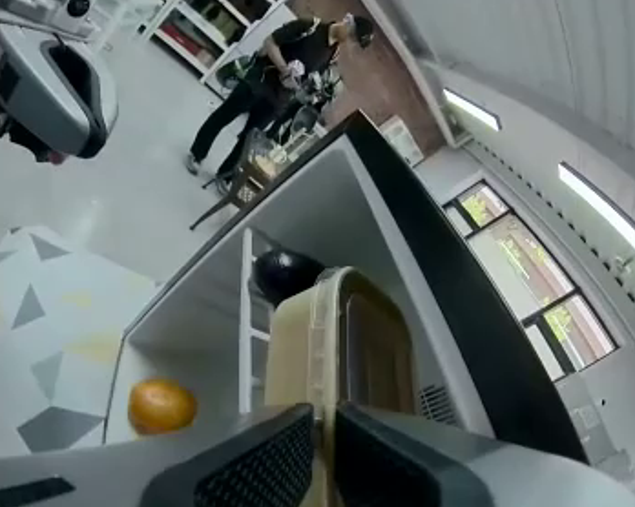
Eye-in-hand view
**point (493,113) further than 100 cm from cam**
Yes.

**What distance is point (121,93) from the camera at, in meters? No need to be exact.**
1.95

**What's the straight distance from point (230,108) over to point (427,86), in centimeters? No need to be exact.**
345

